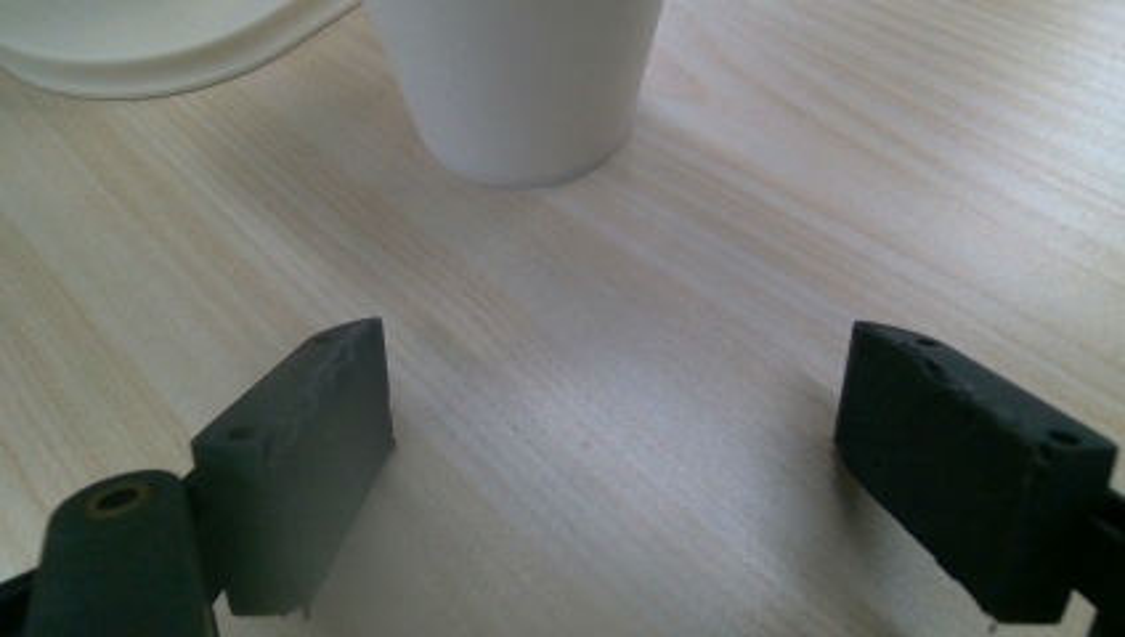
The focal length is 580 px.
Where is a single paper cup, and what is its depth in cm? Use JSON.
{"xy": [518, 80], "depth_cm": 11.0}
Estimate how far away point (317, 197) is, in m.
0.13
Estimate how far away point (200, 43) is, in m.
0.15
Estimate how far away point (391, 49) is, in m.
0.12
